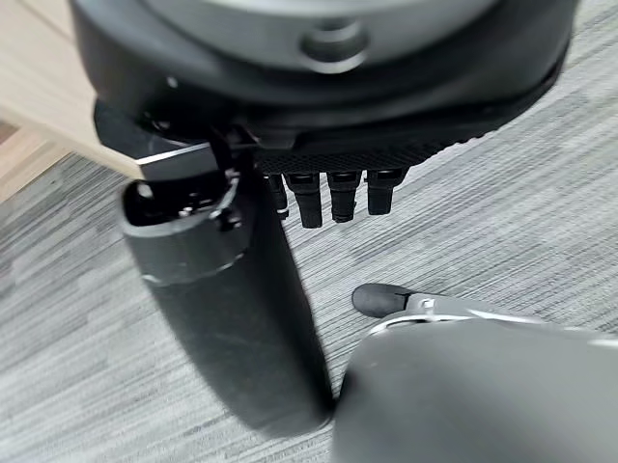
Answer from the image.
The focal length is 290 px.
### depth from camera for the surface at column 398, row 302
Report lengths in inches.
21.8in.

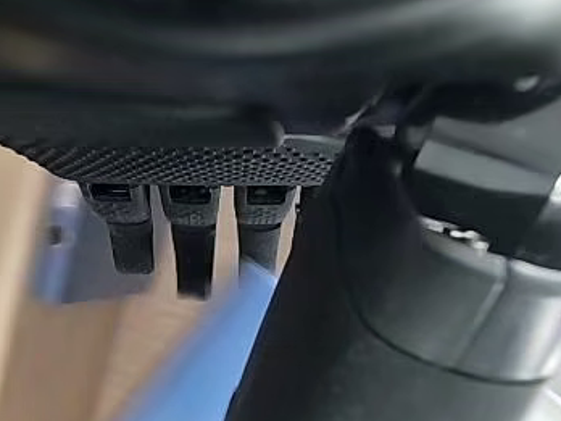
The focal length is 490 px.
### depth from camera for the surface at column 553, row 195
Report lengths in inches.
2.5in.

